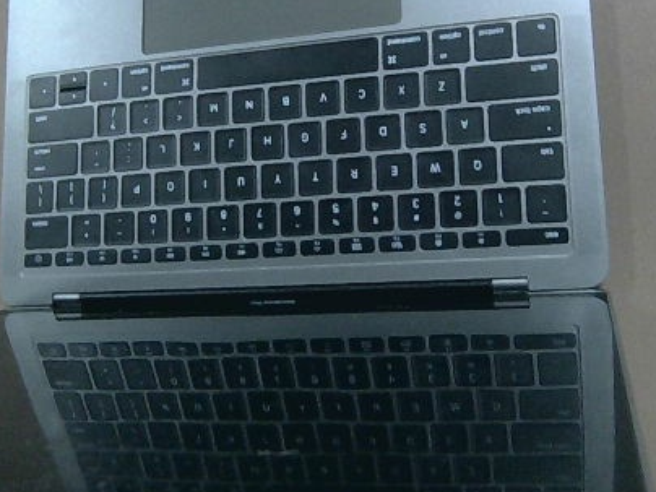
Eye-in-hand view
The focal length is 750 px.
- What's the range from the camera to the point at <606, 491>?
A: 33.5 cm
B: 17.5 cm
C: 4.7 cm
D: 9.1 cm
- B
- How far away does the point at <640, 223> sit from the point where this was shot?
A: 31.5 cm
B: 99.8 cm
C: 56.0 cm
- A
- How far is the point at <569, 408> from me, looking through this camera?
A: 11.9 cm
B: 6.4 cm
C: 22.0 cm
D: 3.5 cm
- C
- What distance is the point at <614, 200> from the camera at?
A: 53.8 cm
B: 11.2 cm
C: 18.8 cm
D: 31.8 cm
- D
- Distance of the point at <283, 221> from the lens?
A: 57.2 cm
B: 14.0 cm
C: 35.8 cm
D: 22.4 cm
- C
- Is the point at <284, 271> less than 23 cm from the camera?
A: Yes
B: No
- B
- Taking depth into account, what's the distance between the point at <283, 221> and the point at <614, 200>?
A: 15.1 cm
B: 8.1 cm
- A
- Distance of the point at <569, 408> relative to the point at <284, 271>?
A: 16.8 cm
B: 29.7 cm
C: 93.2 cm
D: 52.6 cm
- A
